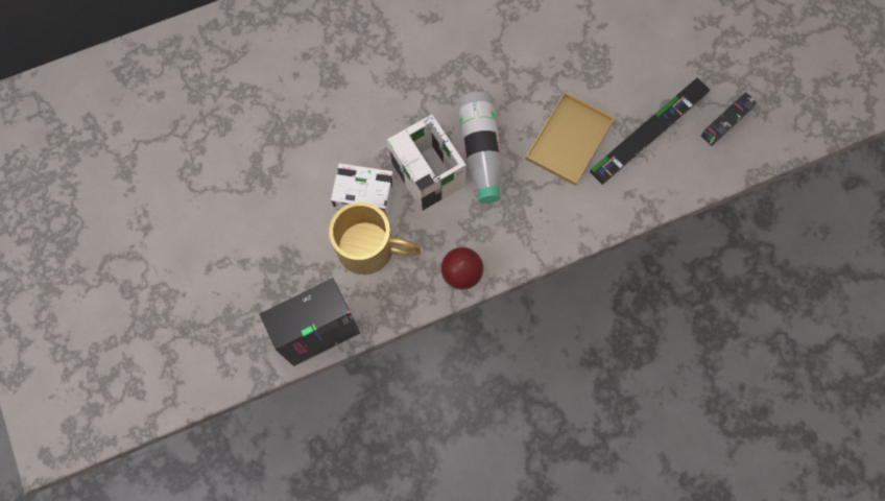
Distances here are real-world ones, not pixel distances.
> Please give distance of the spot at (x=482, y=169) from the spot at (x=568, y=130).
6.0 inches.
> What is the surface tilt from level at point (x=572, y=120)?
0 deg.
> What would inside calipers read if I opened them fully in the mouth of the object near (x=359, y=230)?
2.7 inches.
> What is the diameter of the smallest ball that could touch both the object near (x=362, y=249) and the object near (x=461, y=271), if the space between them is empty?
1.2 inches.
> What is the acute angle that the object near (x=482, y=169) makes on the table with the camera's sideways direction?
83 deg.
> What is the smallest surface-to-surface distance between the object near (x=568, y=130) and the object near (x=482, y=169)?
1.4 inches.
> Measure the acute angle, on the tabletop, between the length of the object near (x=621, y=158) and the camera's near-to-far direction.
50 deg.
